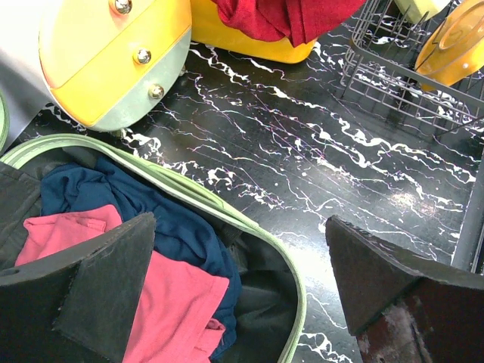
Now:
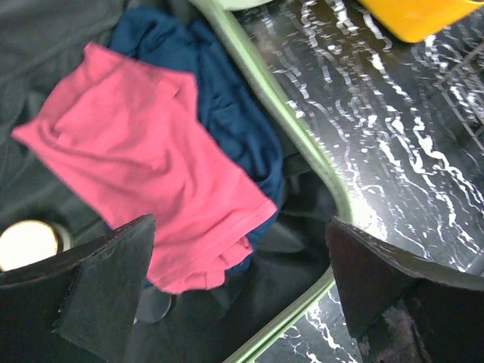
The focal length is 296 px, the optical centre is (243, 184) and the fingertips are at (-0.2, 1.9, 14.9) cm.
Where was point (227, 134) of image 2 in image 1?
[162, 235]
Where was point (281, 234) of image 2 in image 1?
[254, 293]
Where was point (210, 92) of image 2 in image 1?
[133, 208]
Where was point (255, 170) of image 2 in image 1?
[197, 255]
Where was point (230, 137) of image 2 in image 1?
[165, 236]
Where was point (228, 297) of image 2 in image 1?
out of view
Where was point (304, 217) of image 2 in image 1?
[266, 269]
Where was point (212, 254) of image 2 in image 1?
[186, 350]
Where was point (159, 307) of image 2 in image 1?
out of view
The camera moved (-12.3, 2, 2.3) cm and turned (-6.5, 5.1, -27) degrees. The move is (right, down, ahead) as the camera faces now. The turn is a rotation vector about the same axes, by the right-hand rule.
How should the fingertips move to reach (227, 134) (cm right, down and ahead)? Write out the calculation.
In image 1: (162, 235)
Lens distortion: small
Corrected for the turn = (162, 235) rotated by (6.5, -5.1, 27) degrees = (127, 154)
Disparity in x = 127 - 227 = -100 px
Pixels from centre = 127 - 243 = -116 px
Depth = (focal length · move right - pixels from centre · move ahead) / disparity = (296 · (-12.3) - (-116) · 2.3) / (-100) = (-3640.8 - (-266.8)) / (-100) = -3374 / (-100) = 33.7 cm
Right of the camera = (x - centre x) · depth / focal length = (227 - 243) · 33.7 / 296 = -1.8 cm
Down from the camera = (y - centre y) · depth / focal length = (134 - 184) · 33.7 / 296 = -5.7 cm
From the fingertips = (right, down, depth) - fingertips = (-1.8, -5.7, 33.7) - (-0.2, 1.9, 14.9) = (-1.6, -7.6, 18.8) cm
Would the fingertips close on that exact spot? no
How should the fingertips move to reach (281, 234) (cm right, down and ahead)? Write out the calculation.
In image 1: (254, 293)
Lens distortion: small
Corrected for the turn = (254, 293) rotated by (6.5, -5.1, 27) degrees = (187, 245)
Disparity in x = 187 - 281 = -94 px
Pixels from centre = 187 - 243 = -56 px
Depth = (focal length · move right - pixels from centre · move ahead) / disparity = (296 · (-12.3) - (-56) · 2.3) / (-94) = (-3640.8 - (-128.8)) / (-94) = -3512 / (-94) = 37.4 cm
Right of the camera = (x - centre x) · depth / focal length = (281 - 243) · 37.4 / 296 = 4.8 cm
Down from the camera = (y - centre y) · depth / focal length = (234 - 184) · 37.4 / 296 = 6.3 cm
From the fingertips = (right, down, depth) - fingertips = (4.8, 6.3, 37.4) - (-0.2, 1.9, 14.9) = (5.0, 4.4, 22.5) cm
Would the fingertips close on that exact spot? no
